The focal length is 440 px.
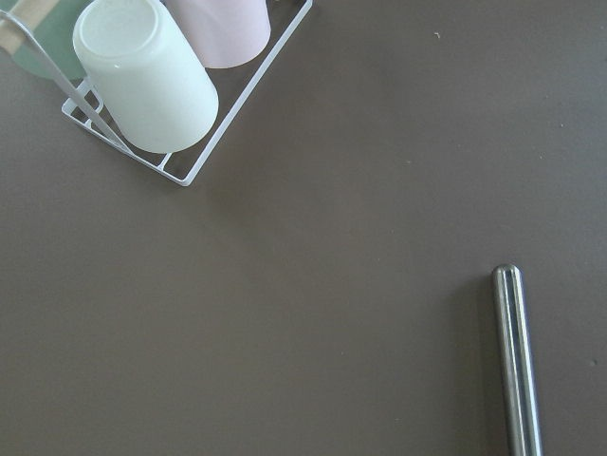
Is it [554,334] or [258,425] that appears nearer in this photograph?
[258,425]

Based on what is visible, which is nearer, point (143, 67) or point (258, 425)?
point (143, 67)

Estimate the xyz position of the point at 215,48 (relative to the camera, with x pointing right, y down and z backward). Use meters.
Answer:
(-0.063, -0.129, -0.313)

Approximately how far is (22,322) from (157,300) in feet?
0.375

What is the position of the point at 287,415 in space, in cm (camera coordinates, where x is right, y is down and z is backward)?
(-1.3, 15.2, -36.3)

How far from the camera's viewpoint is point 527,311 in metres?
0.388

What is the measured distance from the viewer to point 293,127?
417 mm

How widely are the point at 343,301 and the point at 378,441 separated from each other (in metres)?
0.116

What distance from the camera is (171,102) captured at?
279mm

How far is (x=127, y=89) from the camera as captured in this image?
0.852ft

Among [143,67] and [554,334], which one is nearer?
[143,67]

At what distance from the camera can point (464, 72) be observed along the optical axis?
435mm

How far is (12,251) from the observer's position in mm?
384

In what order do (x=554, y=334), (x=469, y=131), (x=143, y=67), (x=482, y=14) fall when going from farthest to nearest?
(x=482, y=14) > (x=469, y=131) > (x=554, y=334) > (x=143, y=67)

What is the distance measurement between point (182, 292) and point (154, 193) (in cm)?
9.4

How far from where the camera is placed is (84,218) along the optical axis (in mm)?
392

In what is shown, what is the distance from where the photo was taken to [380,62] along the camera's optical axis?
1.424 feet

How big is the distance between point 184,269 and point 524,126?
0.346 m

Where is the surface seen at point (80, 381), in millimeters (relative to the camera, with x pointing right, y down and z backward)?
(-185, 124, -363)

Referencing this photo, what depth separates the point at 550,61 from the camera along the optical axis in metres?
0.441

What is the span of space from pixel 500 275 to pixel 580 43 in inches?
10.44

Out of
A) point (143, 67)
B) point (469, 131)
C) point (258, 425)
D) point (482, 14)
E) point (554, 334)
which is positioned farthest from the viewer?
point (482, 14)

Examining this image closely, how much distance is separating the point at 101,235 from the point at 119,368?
115 mm
